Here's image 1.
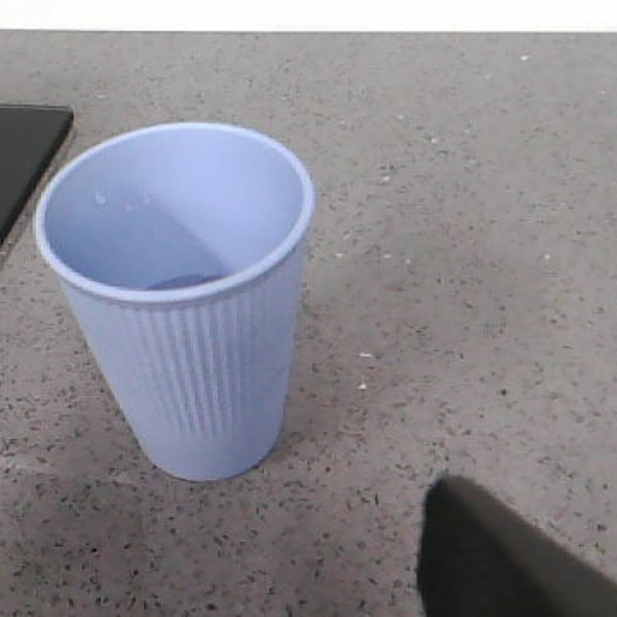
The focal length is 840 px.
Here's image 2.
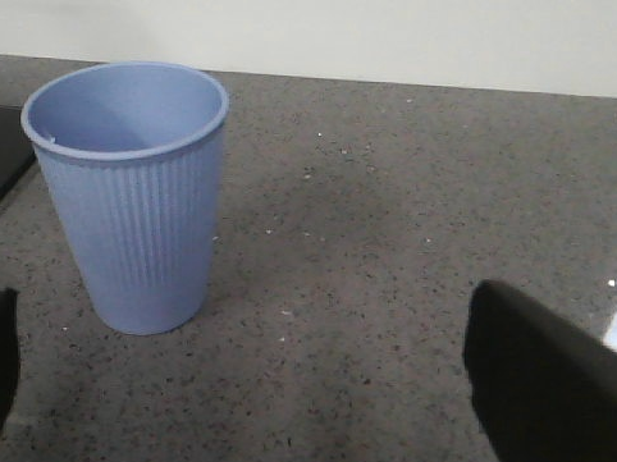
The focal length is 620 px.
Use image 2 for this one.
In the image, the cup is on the left.
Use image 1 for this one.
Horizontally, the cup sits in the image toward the left.
